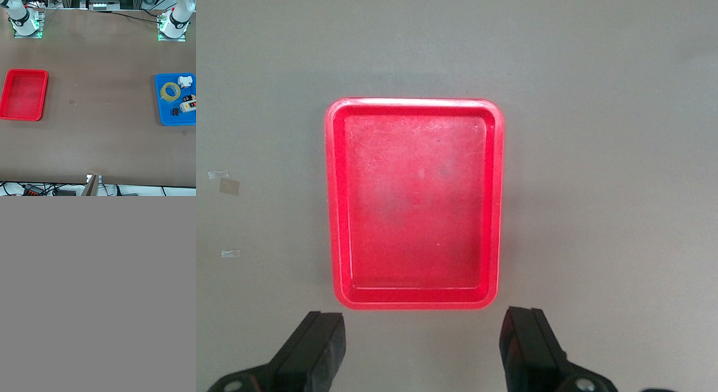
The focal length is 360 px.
Question: I'd like to know the distance between pixel column 490, row 64 and the red tray seen at column 340, row 211. Use cm. Format: JSON
Answer: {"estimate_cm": 32.2}

Question: Compute the norm of the vector from pixel column 310, row 374 to pixel column 288, row 67. Use cm. Format: JSON
Answer: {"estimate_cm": 49.6}

Question: i need the depth for pixel column 288, row 67
Use cm. Format: JSON
Answer: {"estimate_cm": 53.4}

Question: what is distance of the red tray seen at column 340, row 211 to the camera
Use cm. Format: JSON
Answer: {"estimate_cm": 55.4}

Question: Determine whether pixel column 197, row 238 or pixel column 310, row 374 is closer to the camera. Format: JSON
Answer: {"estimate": "pixel column 310, row 374"}

Question: From this vantage point, how far off is pixel column 293, row 86? Use cm. Format: JSON
Answer: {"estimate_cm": 53.9}

